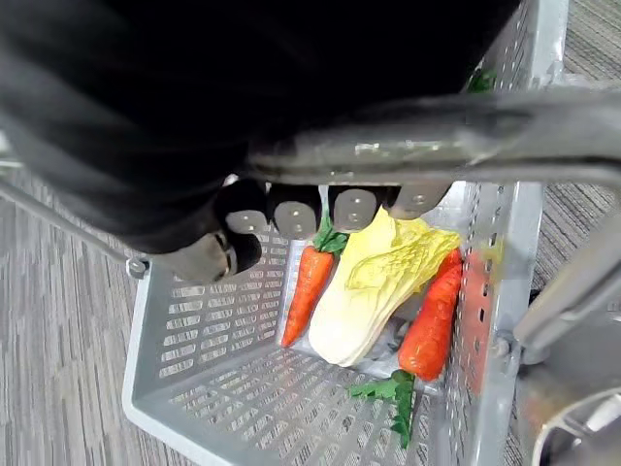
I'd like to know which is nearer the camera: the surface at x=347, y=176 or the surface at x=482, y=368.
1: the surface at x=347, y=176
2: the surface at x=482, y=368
1: the surface at x=347, y=176

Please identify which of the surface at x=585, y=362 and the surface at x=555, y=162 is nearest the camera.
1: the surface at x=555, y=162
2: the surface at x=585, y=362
1: the surface at x=555, y=162

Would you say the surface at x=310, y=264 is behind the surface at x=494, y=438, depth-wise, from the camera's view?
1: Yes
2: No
1: Yes

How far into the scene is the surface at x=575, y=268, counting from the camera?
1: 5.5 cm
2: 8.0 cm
2: 8.0 cm

